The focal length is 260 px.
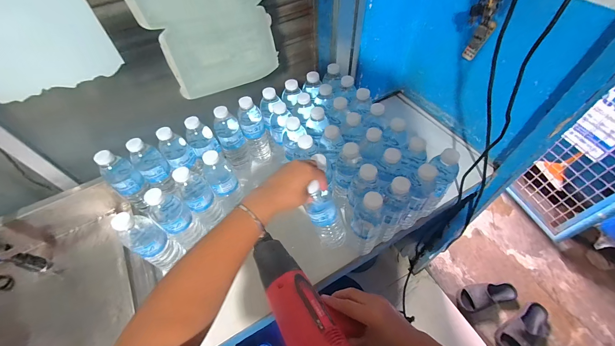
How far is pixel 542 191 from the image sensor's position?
5.087 ft

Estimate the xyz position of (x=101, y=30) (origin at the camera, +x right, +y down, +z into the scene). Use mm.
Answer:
(-342, -236, 435)

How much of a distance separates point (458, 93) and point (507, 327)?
1188mm

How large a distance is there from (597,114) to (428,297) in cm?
118.7

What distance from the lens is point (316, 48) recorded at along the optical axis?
0.955 metres

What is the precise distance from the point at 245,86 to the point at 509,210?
1.822m

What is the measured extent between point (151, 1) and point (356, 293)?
0.583 m

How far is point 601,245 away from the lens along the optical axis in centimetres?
144.6

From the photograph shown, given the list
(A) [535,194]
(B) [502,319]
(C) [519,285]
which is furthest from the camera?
(A) [535,194]

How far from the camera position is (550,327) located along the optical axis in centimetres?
129.2

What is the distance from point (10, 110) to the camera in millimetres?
466

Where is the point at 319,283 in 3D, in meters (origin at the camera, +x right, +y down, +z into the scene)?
(0.029, 0.261, 0.619)

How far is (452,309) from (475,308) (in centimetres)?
12.3

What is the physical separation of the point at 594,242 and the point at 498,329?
31.63 inches

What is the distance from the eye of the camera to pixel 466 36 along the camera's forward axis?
0.663 meters

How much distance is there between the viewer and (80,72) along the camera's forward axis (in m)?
0.465

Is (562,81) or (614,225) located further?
(614,225)

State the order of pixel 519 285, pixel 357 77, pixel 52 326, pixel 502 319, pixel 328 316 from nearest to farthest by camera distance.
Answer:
pixel 328 316, pixel 52 326, pixel 357 77, pixel 502 319, pixel 519 285

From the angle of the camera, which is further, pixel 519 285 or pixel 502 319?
pixel 519 285

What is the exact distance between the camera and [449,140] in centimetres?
78.6

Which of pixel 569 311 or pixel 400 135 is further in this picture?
pixel 569 311

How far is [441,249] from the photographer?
3.682 feet

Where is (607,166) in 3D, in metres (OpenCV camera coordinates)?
(1.451, -0.033, 1.268)
